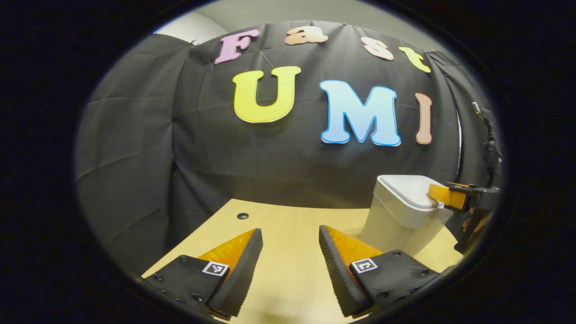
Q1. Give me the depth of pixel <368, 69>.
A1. Pixel <368, 69> appears at a camera distance of 46.8 centimeters.

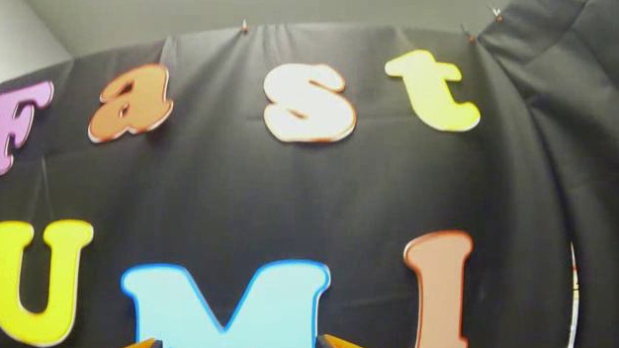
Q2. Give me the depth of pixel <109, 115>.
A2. Pixel <109, 115> appears at a camera distance of 59.9 centimeters.

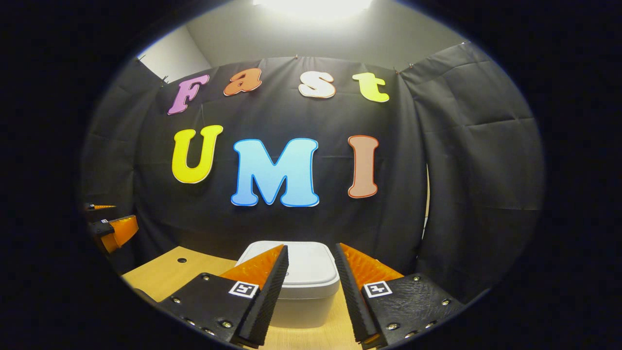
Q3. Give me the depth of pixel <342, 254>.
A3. Pixel <342, 254> appears at a camera distance of 11.7 centimeters.

